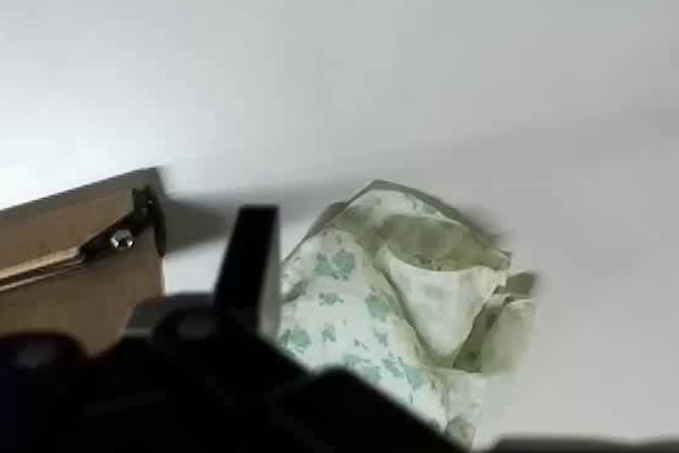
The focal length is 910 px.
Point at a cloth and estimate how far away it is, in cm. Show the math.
Position in the image: (406, 310)
Edge pixels: (297, 247), (517, 357)
Apparent size = sqrt((517 - 297)**2 + (357 - 247)**2) = 246 px
Real size ~ 15.0 cm
Depth = focal length * real size / apparent size = 910 * 15.0 / 246 = 55.5 cm
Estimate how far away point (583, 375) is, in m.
0.623
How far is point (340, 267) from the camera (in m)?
0.520
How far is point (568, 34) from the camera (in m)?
0.552
